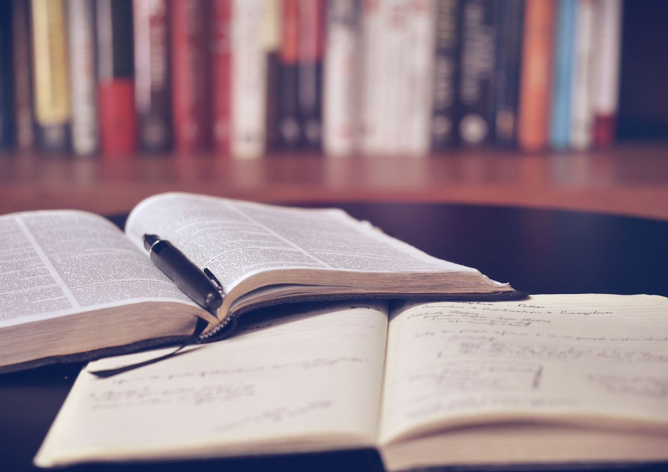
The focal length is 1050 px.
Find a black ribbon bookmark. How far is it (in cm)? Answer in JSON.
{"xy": [158, 359], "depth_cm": 43.8}
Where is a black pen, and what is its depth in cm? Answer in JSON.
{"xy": [185, 272], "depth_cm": 48.0}
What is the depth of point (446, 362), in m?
0.41
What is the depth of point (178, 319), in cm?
45.9
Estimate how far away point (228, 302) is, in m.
0.46
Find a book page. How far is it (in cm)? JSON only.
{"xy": [272, 239], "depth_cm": 53.0}
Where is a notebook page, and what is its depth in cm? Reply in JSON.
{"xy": [236, 394], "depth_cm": 40.2}
